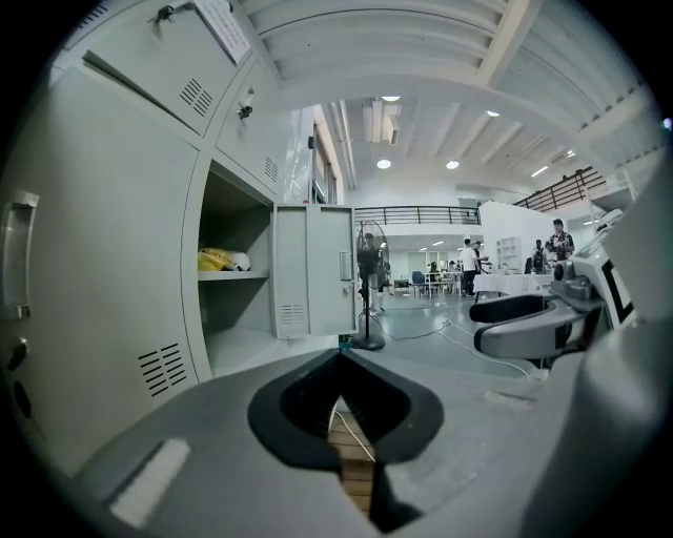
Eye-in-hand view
viewer distance to the spot at x=348, y=138 ... 3.61 metres
distance camera to the spot at x=288, y=185 ... 0.66 metres
the spot at x=401, y=218 distance from lens ... 5.23 metres
the spot at x=362, y=127 distance from lens ... 3.38 metres
the spot at x=429, y=324 distance to camera ... 2.19 metres
Distance (the spot at x=401, y=218, the spot at x=362, y=127) ... 3.14 metres
range to the spot at x=419, y=182 ... 4.90 metres
the spot at x=477, y=192 distance to camera ... 4.44 metres
